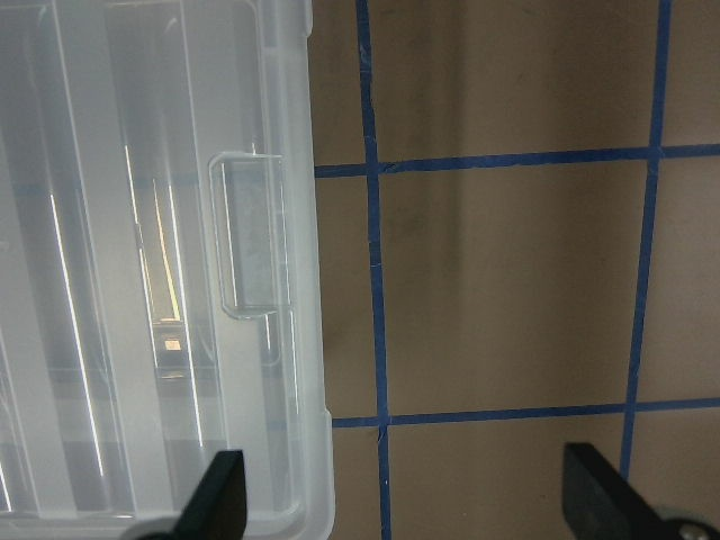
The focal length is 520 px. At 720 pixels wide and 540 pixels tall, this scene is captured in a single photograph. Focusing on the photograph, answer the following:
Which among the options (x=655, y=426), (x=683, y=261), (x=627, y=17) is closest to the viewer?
(x=627, y=17)

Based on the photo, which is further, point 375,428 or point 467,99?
point 375,428

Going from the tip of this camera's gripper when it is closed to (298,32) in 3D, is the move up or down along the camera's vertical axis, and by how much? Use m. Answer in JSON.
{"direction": "up", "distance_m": 0.176}

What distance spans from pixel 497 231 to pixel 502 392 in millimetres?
155

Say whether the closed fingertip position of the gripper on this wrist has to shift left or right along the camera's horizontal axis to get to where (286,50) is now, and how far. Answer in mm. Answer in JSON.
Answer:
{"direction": "left", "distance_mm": 50}

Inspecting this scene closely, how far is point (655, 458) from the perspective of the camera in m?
0.515

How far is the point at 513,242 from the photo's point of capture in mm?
456

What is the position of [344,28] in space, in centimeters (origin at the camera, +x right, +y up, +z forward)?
(-1.4, 18.9, 40.9)

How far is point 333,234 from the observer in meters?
0.452

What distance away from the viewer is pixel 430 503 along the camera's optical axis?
1.722 feet

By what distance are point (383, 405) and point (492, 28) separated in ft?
1.113

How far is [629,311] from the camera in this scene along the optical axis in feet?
1.557

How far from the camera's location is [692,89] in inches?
16.71

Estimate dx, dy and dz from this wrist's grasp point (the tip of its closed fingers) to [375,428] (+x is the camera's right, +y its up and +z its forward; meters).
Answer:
(0.001, -0.094, 0.342)

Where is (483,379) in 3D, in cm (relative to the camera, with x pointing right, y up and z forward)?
(11.3, -10.3, 49.1)

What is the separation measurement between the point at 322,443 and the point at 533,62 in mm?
331

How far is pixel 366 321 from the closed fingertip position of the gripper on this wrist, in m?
0.313

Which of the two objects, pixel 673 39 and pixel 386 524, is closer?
pixel 673 39

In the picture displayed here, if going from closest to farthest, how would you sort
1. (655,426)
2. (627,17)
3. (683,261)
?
(627,17), (683,261), (655,426)

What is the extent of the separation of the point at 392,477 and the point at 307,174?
1.168 feet

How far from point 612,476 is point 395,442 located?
0.401 metres

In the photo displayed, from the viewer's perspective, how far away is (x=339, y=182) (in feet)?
1.444

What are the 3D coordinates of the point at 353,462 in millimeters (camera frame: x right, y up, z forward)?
(-8, -188, 511)

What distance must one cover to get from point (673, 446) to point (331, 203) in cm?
41.0

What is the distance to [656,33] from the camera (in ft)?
1.355

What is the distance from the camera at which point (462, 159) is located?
43.7 centimetres

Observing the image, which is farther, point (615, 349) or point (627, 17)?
point (615, 349)
